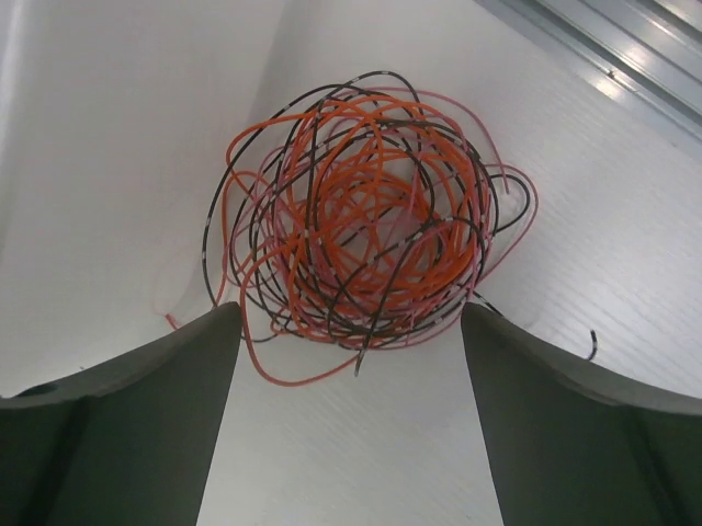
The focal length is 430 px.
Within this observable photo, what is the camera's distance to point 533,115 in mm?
210

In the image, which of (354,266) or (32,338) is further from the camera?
(32,338)

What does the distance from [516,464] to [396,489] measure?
0.17 metres

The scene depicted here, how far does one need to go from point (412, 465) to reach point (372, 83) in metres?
0.21

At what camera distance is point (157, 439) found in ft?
0.29

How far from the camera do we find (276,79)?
236 millimetres

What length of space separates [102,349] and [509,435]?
0.908 feet

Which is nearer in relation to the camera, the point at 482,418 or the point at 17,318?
the point at 482,418

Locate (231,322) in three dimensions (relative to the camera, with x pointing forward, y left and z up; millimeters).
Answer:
(142, 39, -20)

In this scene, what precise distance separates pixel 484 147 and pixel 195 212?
0.17m

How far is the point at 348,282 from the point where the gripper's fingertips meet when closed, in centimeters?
5.5

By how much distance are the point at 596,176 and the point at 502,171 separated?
0.146ft

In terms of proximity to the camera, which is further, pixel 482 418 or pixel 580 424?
pixel 482 418

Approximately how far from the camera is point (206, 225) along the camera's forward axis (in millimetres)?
251

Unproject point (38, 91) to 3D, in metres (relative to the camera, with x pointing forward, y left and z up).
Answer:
(0.274, 0.201, 0.110)

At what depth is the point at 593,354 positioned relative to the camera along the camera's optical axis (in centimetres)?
21.4

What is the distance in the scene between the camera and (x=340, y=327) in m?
0.21

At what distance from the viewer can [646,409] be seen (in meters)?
0.06

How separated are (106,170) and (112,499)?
24.7 cm

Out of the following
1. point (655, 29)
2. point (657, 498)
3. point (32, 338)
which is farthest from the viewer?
point (32, 338)

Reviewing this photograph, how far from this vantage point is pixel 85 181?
0.27m

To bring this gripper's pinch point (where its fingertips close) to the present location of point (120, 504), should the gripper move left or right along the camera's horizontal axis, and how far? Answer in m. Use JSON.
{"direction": "left", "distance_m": 0.041}

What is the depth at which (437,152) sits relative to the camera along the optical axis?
0.20 m

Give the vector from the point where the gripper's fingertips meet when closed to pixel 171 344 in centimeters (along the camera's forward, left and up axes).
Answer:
(-4.5, 4.2, -0.3)

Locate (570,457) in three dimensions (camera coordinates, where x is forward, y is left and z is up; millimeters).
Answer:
(76, -40, -35)

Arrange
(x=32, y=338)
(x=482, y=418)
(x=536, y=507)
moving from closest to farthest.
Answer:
(x=536, y=507), (x=482, y=418), (x=32, y=338)

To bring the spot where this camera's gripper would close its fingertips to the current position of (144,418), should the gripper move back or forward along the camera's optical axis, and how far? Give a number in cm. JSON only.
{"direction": "back", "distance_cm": 6.6}
